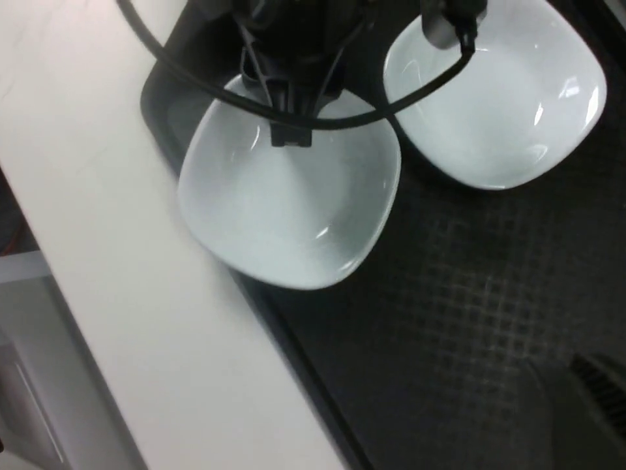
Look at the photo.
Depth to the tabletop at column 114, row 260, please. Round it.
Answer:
About 0.39 meters
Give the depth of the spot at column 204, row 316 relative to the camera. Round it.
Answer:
About 0.38 meters
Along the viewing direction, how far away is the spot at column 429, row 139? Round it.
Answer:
About 0.38 meters
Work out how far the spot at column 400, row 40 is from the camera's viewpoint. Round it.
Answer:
About 0.37 meters
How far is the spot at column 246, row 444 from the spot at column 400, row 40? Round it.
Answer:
About 0.27 meters
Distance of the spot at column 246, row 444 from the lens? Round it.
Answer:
About 0.37 meters
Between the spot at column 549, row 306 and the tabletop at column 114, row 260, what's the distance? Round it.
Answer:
About 0.28 meters
